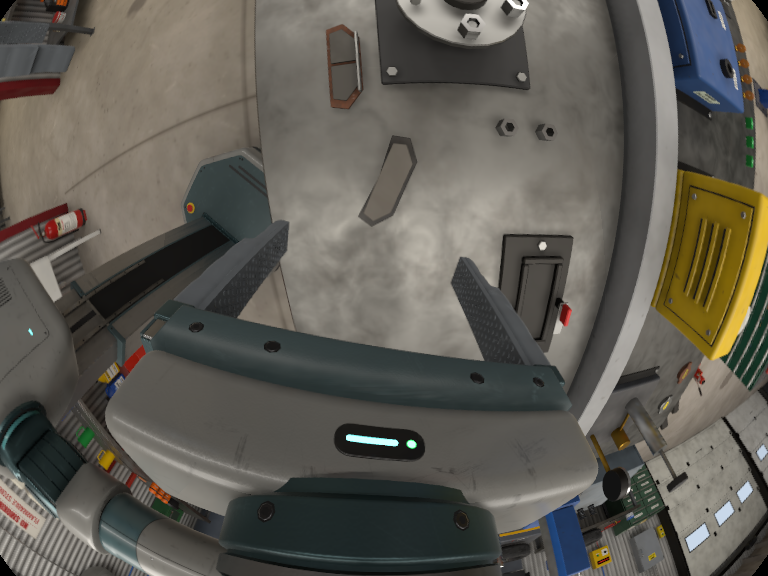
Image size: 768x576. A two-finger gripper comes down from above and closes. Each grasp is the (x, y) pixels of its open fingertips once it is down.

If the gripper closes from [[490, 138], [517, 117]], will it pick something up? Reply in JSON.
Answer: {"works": true}

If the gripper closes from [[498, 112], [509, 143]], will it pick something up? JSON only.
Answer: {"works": true}

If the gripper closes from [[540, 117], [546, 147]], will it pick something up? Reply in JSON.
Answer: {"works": true}

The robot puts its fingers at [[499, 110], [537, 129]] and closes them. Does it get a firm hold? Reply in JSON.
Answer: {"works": false, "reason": "finger_hits_object"}

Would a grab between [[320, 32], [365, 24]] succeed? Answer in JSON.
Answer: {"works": false, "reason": "slips"}

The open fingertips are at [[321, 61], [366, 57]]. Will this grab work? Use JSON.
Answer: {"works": true}

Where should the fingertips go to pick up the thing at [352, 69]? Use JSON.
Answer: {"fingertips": [[316, 69], [373, 59]]}

